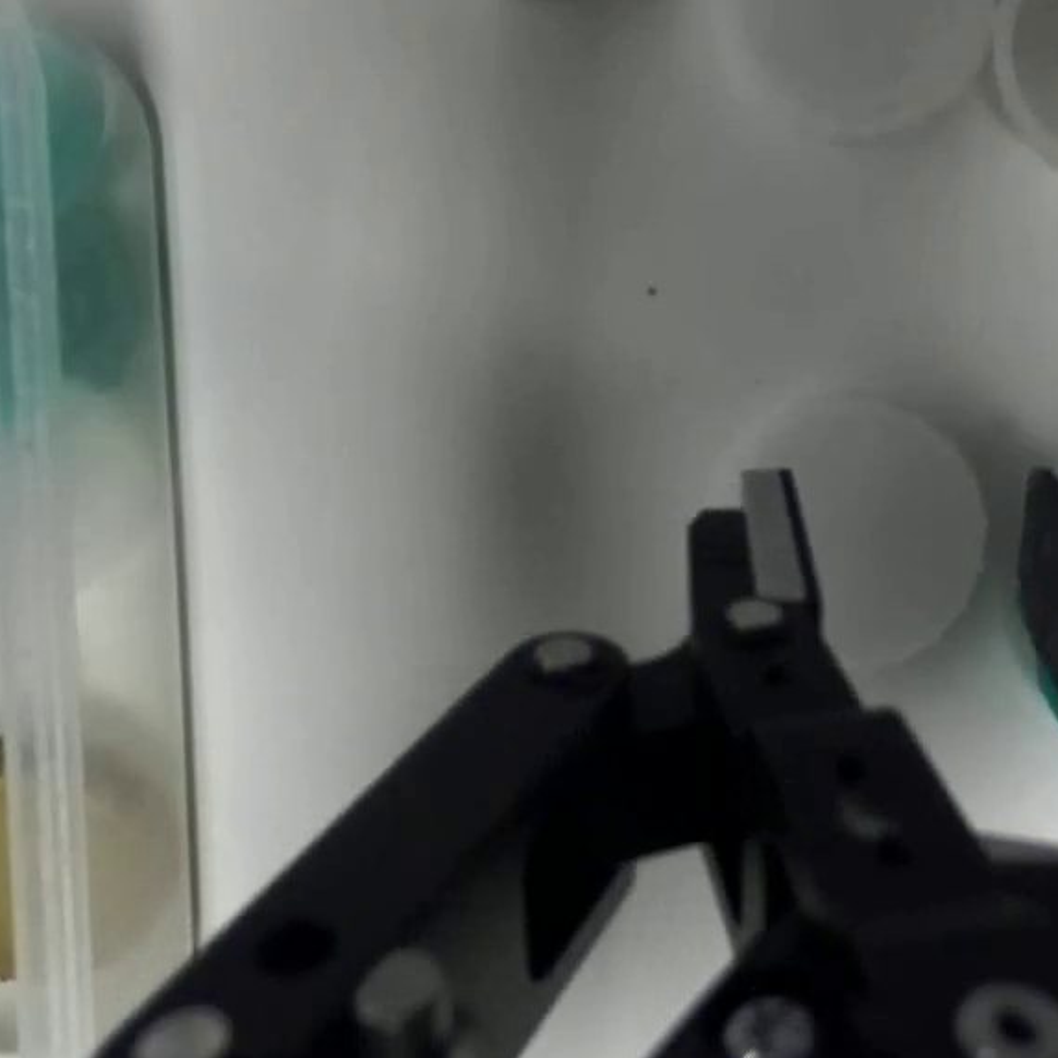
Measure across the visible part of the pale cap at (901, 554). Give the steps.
True size ≈ 3.7 cm
Opposite edges: (841, 398), (936, 642)
Size in the image = sqrt((936 - 841)^2 + (642 - 398)^2) = 262 px
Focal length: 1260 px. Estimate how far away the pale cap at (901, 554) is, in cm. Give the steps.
Depth = focal length * true size / size in the image = 1260 * 3.7 / 262 = 17.8 cm
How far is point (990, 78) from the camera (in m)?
0.185
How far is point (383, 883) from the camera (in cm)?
9.1
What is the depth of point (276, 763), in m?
0.203
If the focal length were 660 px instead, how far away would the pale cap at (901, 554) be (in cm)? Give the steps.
Depth = focal length * true size / size in the image = 660 * 3.7 / 262 = 9.3 cm
